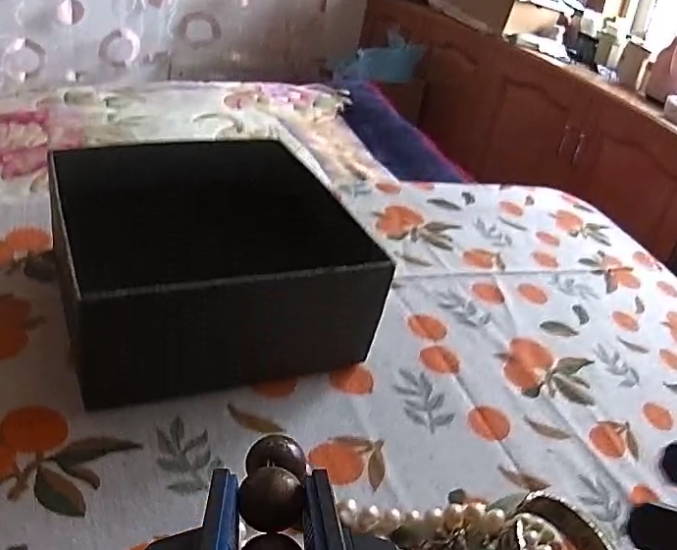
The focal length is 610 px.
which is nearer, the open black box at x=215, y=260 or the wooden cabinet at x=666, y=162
the open black box

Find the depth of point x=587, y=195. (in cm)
151.3 centimeters

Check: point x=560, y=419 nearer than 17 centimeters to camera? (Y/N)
N

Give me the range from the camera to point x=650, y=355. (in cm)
34.6 centimeters

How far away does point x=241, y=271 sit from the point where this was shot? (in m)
0.309 meters

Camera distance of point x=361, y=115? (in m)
1.418 meters

